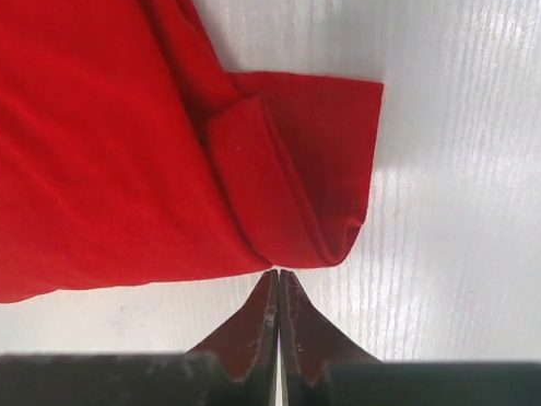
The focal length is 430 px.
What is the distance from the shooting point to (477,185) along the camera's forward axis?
16.5 centimetres

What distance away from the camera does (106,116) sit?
166 millimetres

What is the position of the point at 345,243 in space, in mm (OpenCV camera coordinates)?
(30, 16, 169)

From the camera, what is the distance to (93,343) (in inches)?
11.67

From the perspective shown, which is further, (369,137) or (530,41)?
(369,137)

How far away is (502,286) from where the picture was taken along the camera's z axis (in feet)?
0.604

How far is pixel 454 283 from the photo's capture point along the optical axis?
19.0cm

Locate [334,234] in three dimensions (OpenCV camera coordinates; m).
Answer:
(0.025, 0.012, 0.168)

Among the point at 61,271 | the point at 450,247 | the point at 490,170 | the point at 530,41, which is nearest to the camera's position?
the point at 530,41

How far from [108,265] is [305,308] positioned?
12.1cm

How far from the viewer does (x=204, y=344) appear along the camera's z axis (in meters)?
0.084

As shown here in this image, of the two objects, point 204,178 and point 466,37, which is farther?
point 204,178

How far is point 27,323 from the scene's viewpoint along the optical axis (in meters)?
0.307

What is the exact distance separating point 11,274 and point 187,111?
13.2 cm

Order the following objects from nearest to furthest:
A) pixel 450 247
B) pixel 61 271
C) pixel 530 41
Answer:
pixel 530 41, pixel 450 247, pixel 61 271

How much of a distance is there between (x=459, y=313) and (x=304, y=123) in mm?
118

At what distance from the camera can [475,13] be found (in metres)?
0.139

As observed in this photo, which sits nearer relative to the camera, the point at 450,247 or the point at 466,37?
the point at 466,37

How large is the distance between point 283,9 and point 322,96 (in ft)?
0.109

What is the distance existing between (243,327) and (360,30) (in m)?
0.112

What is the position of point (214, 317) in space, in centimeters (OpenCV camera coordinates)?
(-3.4, 6.8, 25.1)

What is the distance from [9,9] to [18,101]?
3.2 cm

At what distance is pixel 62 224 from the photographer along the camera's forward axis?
18.8 centimetres
